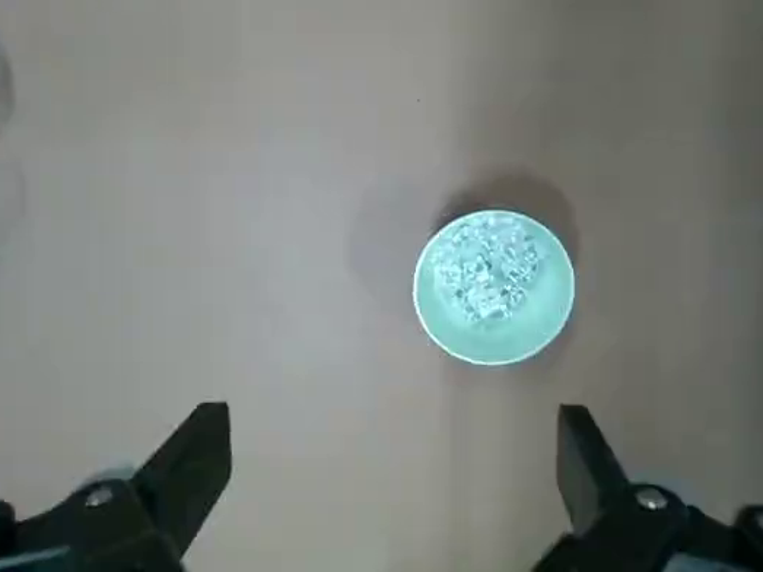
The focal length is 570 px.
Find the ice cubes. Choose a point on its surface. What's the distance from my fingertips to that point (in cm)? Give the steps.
Where the fingertips would meet: at (397, 413), depth ≈ 15.6 cm
Ice cubes: at (485, 267), depth ≈ 50.9 cm
Ahead = object depth − fingertip depth = 50.9 − 15.6 = 35.3 cm
Right of the fingertips ≈ 6.0 cm
Down from the fingertips ≈ -1.7 cm
Total distance = √(ahead² + right² + down²) = √(35.3² + 6.0² + (-1.7)²) = 35.8 cm
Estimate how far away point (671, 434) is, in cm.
54.6
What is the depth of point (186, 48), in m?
0.494
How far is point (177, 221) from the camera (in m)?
0.522
